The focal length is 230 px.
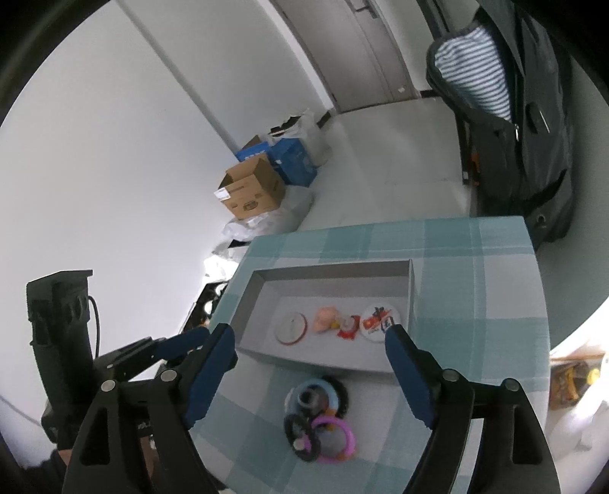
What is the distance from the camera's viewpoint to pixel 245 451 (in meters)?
0.19

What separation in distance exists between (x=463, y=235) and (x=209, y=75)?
150.6cm

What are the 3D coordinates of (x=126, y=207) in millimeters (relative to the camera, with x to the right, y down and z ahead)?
(-768, -236, 737)

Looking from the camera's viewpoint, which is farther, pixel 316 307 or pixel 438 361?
pixel 316 307

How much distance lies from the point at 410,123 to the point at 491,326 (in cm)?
167.0

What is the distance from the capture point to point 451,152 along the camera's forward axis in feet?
3.19

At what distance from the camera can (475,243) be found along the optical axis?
0.22 m

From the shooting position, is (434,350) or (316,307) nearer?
(434,350)

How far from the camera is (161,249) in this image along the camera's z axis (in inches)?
35.22

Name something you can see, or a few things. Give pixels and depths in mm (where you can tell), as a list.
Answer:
- pale blue ring (332,397)
- pink ring (345,437)
- desk (476,265): 209 mm
- grey tray (324,363)

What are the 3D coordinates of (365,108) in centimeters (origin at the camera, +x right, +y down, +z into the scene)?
(52.8, -150.7, 187.4)

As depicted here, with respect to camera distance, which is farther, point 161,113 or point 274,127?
point 274,127

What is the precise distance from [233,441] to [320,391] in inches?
5.20

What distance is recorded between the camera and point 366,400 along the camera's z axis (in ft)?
0.61

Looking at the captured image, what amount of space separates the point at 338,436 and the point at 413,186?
3.388ft

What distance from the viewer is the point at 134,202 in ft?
2.51

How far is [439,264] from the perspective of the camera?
23.4cm

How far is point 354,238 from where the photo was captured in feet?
1.06
